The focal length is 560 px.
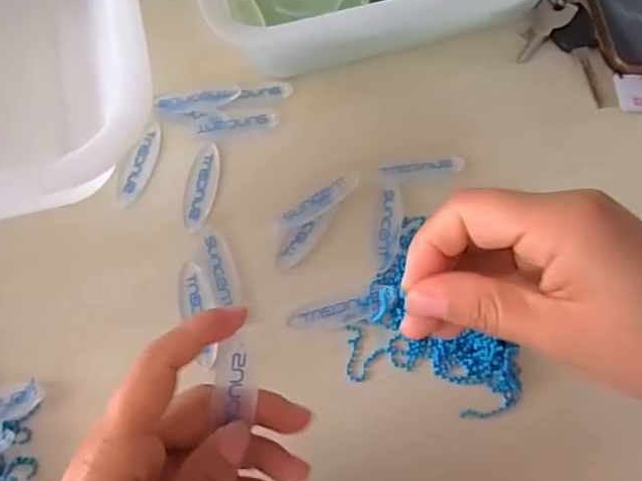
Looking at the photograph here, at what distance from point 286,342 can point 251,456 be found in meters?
0.068

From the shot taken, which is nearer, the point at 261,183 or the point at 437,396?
the point at 437,396

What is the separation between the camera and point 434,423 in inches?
11.01

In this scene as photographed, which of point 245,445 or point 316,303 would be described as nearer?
point 245,445

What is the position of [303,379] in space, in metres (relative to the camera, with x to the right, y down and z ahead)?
(-0.009, 0.068, 0.283)

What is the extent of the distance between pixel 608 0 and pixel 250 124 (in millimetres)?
455

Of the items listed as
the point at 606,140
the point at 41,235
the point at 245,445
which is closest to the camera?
the point at 245,445

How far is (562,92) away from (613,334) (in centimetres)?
23.0

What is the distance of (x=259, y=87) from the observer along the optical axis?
355 mm

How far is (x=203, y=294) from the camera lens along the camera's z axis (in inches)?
11.82

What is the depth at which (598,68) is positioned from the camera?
0.364 metres

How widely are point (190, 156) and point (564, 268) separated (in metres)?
0.226

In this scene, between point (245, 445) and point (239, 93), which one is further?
point (239, 93)

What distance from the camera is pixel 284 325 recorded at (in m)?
0.292

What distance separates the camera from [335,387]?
0.928ft

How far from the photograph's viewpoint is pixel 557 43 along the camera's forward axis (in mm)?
373

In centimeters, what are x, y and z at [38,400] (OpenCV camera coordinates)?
(-13.6, 7.7, 27.7)

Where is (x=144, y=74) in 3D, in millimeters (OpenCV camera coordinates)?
(-85, -80, 267)

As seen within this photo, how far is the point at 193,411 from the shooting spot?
22.2 cm

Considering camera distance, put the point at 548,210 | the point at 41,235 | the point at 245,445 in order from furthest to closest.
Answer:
the point at 41,235 > the point at 245,445 > the point at 548,210

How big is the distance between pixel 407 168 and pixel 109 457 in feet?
0.716

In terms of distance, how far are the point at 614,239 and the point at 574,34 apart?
249 millimetres

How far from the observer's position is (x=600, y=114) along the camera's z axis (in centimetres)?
35.4
